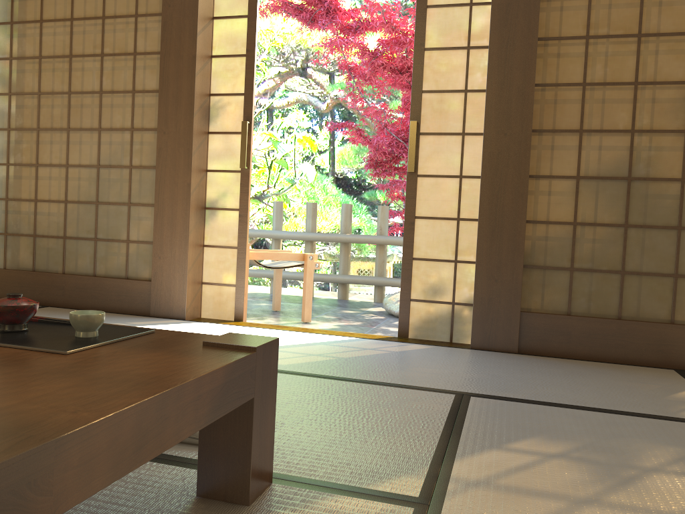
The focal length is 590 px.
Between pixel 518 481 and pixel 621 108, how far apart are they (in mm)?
2374

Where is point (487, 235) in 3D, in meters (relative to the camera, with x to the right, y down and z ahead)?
(0.80, -0.12, 3.27)

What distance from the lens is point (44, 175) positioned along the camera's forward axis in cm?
417

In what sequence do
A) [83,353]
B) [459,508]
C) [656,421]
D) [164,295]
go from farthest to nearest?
[164,295], [656,421], [459,508], [83,353]

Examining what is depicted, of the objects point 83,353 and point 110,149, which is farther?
point 110,149

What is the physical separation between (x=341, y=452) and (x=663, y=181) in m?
2.42

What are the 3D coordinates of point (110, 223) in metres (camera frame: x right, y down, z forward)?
(-1.58, -0.23, 4.03)

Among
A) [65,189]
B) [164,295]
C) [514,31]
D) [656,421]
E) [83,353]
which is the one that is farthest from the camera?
[65,189]

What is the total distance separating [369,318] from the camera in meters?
5.02

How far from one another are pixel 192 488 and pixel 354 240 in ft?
16.2

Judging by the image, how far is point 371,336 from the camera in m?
3.58

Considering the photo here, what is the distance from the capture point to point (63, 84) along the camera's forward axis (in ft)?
13.5

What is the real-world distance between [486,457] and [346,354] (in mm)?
1365

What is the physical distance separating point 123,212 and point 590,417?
10.3 ft

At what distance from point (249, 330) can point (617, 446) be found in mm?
2209

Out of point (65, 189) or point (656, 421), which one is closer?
point (656, 421)

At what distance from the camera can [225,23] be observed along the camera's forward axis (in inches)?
153

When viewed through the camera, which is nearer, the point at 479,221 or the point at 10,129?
the point at 479,221

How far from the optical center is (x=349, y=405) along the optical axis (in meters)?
2.09

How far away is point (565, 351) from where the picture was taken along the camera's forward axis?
321 cm

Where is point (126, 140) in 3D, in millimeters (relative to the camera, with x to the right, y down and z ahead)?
(-1453, -784, 3983)

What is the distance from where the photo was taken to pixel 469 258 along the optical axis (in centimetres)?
350

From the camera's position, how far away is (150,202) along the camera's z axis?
12.9ft
